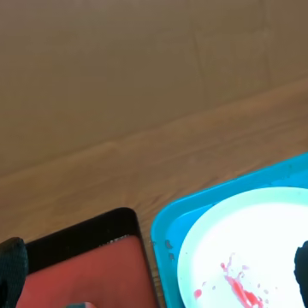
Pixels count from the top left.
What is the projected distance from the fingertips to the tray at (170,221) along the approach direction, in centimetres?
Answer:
19.9
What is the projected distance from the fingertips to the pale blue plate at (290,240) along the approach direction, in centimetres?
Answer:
13.8
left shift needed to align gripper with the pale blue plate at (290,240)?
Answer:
No.
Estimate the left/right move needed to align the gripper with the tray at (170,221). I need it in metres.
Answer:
right: 0.010
